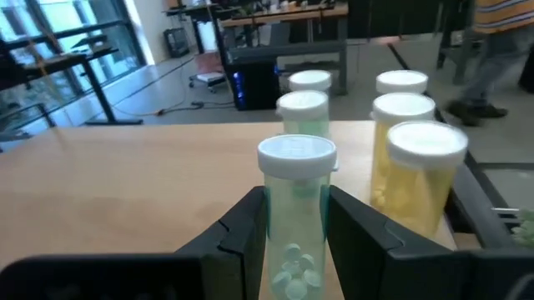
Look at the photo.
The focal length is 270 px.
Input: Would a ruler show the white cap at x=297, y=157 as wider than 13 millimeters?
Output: Yep
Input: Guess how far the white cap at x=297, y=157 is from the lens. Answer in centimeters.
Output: 8.7 centimeters
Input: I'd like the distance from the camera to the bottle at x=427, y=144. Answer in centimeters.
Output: 9.4 centimeters
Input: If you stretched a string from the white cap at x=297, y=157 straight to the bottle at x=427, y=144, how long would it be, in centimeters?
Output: 4.7 centimeters
